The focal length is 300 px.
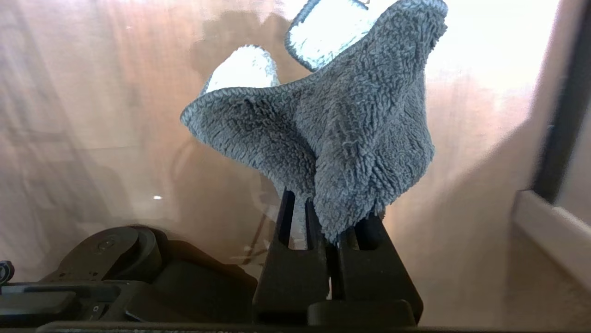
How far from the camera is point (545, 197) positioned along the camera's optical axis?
0.452 metres

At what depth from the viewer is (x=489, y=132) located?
1.528 feet

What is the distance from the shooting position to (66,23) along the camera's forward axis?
40.7cm

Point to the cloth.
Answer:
(332, 125)

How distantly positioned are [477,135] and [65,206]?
71.1cm

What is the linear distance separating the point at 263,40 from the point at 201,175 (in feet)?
0.773

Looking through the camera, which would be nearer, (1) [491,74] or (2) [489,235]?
(1) [491,74]

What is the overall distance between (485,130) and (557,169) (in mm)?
111

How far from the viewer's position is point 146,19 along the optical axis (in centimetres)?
40.2

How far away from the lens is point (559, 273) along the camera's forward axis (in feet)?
1.892

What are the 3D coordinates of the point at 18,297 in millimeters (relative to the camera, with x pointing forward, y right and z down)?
(362, -341, 162)

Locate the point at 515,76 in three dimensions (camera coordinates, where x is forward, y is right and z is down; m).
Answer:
(0.431, 0.320, -0.131)

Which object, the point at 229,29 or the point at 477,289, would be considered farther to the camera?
the point at 477,289

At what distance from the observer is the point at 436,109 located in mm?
450

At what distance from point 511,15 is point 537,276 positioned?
0.495 meters

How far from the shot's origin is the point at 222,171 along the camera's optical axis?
19.29 inches

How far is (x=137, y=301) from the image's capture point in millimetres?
351

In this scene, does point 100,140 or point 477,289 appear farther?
point 477,289
